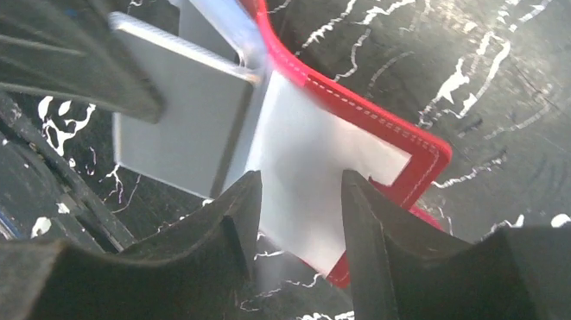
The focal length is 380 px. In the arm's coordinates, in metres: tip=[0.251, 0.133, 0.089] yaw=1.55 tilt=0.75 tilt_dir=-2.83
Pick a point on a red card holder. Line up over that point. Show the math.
Red card holder: pixel (428, 149)
Spot straight below the gripper: (288, 171)
Offset right in the picture ≈ 0.054 m
Offset up in the picture ≈ 0.013 m
Picture right, in the arm's axes = (cos(yaw), sin(yaw)) = (cos(1.55), sin(1.55)) = (0.021, 1.000)
Picture up, in the arm's axes = (-sin(yaw), cos(yaw)) = (-1.000, 0.021)
Move = offset right × picture right + offset up × picture up = 0.054 × (0.021, 1.000) + 0.013 × (-1.000, 0.021) = (-0.012, 0.054) m
Target = tip + move = (0.251, 0.133) + (-0.012, 0.054) = (0.239, 0.187) m
Length of the move = √((-0.012)² + 0.054²) = 0.055 m
Lined up to begin with (within 0.02 m)? 0.055 ≥ 0.02, so no
